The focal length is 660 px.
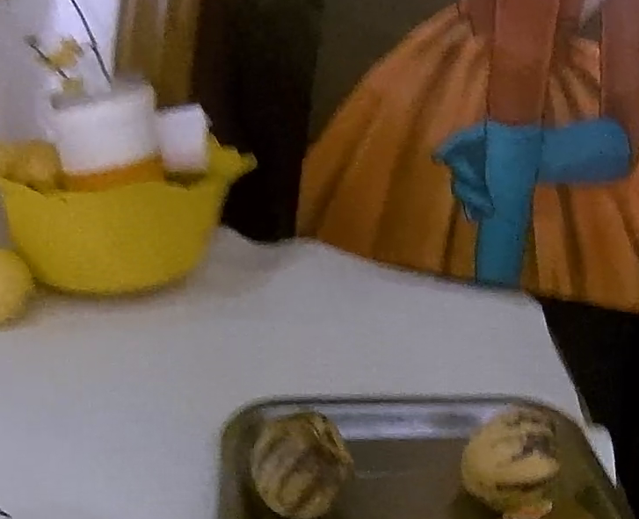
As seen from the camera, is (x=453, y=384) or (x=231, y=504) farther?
(x=453, y=384)

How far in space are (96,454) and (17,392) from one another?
0.08 meters

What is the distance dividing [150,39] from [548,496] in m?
0.50

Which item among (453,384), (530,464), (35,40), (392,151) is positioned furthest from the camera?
(392,151)

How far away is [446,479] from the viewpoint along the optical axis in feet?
1.07

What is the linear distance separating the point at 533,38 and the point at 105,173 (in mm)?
538

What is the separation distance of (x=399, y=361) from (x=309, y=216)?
432 mm

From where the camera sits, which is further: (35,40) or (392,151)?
(392,151)

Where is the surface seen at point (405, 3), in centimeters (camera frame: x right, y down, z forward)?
(9.5, -31.6, 74.5)

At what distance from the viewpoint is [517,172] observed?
802 mm

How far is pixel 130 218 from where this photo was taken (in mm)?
442

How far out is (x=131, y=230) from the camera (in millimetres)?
448

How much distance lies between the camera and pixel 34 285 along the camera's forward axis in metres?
0.49

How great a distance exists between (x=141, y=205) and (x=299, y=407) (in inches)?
7.15

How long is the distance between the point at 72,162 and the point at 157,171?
0.221 feet

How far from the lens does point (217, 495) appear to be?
0.29 meters

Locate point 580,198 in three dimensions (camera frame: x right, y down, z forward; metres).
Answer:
(0.335, -0.091, 0.804)

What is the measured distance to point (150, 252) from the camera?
0.47 meters

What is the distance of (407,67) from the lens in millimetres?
773

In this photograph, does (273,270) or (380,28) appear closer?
(273,270)

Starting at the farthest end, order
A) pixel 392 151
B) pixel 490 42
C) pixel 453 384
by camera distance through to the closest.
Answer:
pixel 392 151
pixel 490 42
pixel 453 384

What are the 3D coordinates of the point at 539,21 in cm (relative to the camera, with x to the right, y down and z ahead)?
(25.6, -30.3, 73.4)

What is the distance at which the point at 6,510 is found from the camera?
10.76 inches
